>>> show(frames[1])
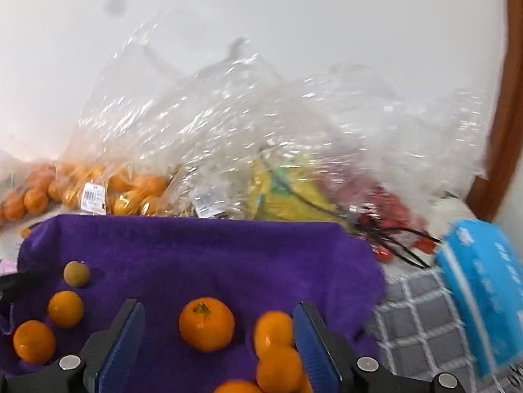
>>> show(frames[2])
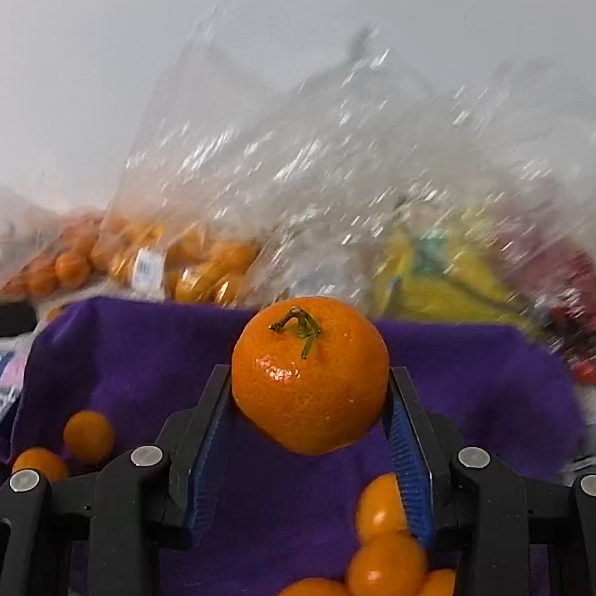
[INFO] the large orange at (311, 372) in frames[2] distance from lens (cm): 9.8
